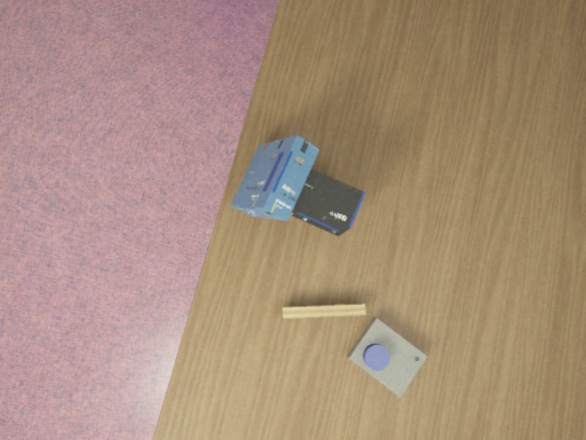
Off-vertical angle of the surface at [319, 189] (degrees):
90
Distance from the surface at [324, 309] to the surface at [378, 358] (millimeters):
105
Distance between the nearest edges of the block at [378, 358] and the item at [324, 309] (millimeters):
17
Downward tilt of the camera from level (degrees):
81
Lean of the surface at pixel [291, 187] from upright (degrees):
62
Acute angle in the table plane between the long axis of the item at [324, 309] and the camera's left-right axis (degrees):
2
